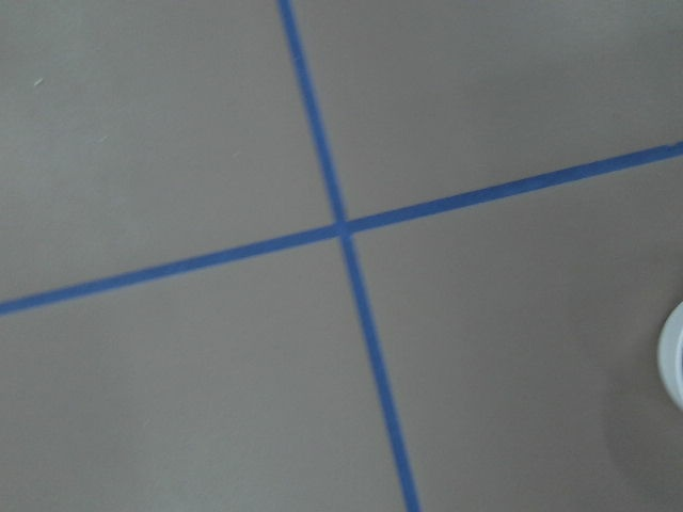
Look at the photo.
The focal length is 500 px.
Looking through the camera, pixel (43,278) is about 15 inches away.
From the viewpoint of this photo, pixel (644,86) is 13 inches away.
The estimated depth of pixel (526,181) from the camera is 14 inches.
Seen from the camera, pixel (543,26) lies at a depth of 14 inches.
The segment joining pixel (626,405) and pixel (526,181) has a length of 7 inches.
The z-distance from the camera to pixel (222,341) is 14 inches.
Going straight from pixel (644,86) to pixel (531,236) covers 5 inches.
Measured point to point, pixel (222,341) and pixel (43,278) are 6 inches apart.
